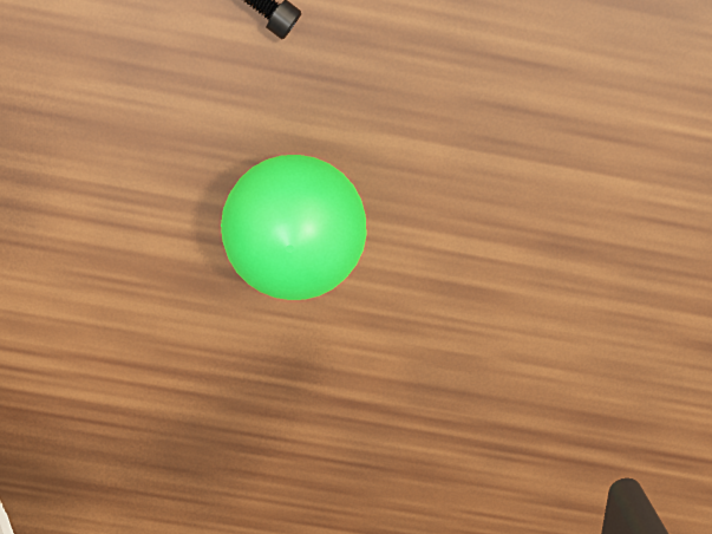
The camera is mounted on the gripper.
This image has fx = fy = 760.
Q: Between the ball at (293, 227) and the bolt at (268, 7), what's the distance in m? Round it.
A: 0.06
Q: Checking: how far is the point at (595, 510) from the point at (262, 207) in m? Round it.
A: 0.16
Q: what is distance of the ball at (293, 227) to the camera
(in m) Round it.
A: 0.19
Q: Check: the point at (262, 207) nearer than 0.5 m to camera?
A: Yes
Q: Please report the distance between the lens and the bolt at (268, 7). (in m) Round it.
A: 0.20
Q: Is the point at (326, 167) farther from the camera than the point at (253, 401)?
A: No
